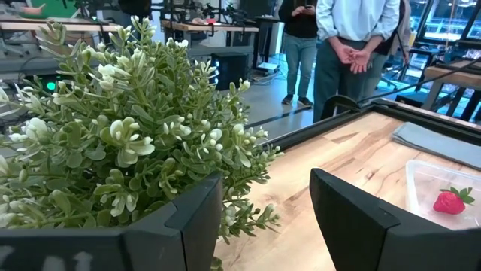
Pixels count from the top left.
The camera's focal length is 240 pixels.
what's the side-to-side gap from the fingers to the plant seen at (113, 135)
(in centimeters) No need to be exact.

left: 6

